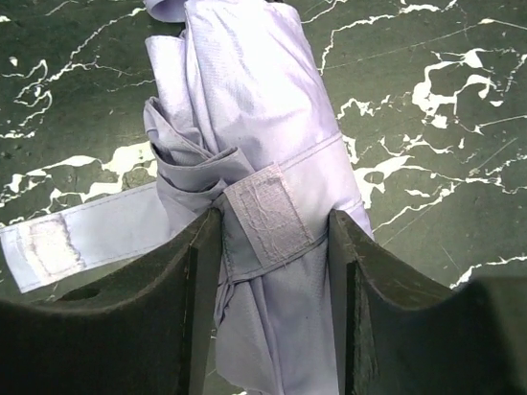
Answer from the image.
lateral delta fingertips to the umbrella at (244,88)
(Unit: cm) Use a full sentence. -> The lateral move that lines the hand up with the umbrella at (244,88) is 0.9 centimeters to the left.
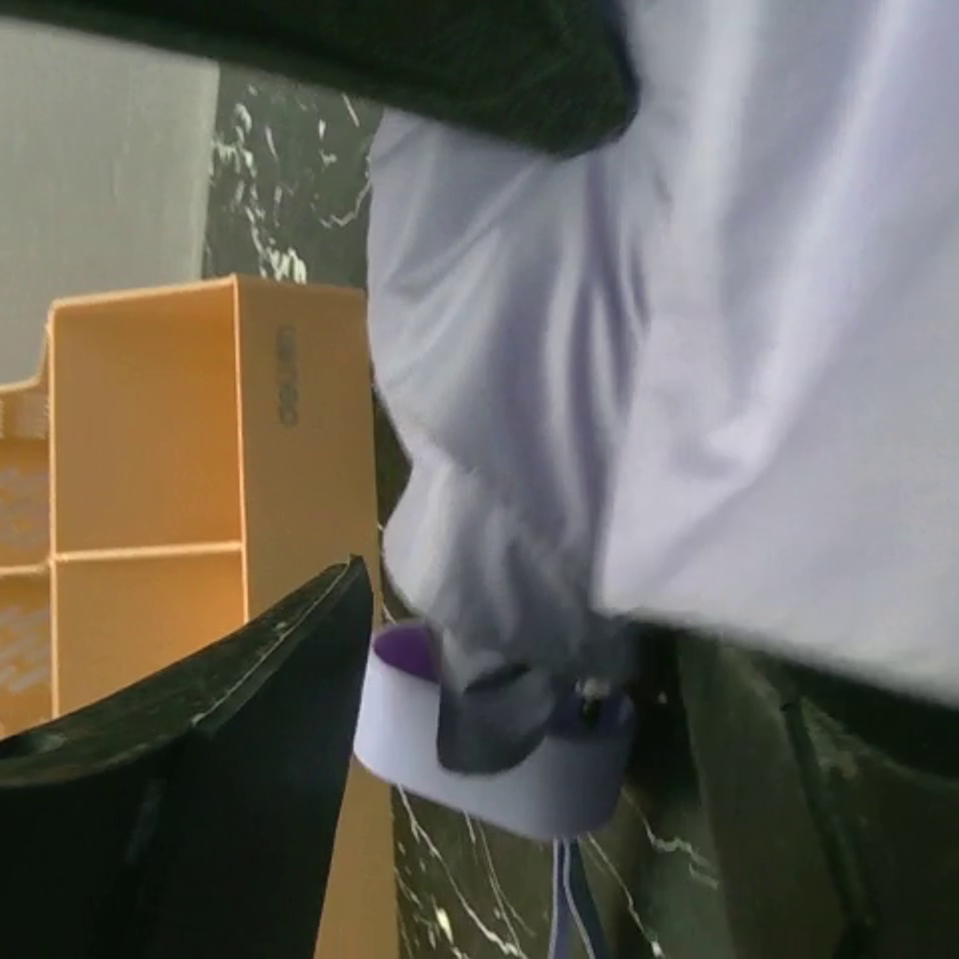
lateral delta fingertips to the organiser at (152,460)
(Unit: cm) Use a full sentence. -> The lateral move that lines the hand up with the organiser at (152,460) is 12.9 centimeters to the left.
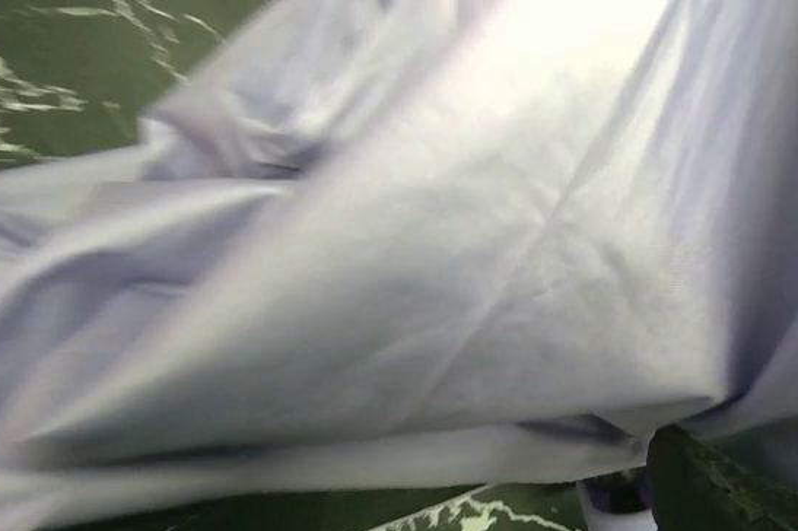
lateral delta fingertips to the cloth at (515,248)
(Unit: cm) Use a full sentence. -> The lateral move that lines the hand up with the cloth at (515,248) is 0.7 centimeters to the right.
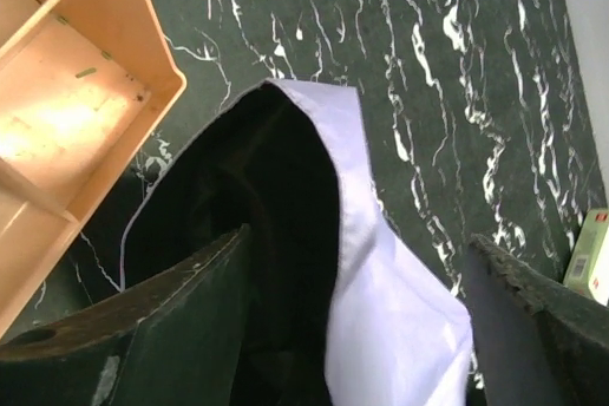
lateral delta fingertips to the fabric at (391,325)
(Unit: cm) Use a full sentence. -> The lateral move that lines the hand up with the fabric at (391,325) is 1.3 centimeters to the right.
